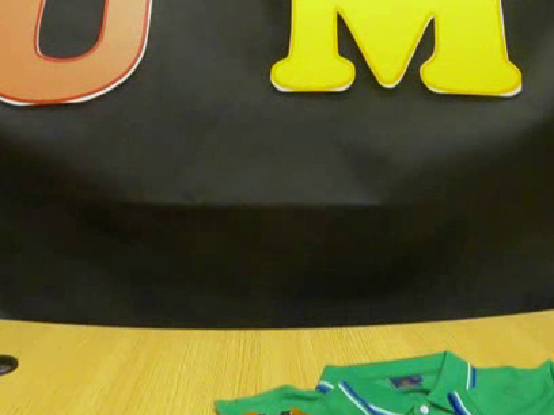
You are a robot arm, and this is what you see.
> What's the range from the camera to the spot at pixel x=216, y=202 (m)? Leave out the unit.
0.564
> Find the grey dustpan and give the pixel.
No grey dustpan visible.
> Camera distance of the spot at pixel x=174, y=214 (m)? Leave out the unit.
0.565
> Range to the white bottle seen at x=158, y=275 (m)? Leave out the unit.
Can't see any white bottle.
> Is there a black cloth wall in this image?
Yes.
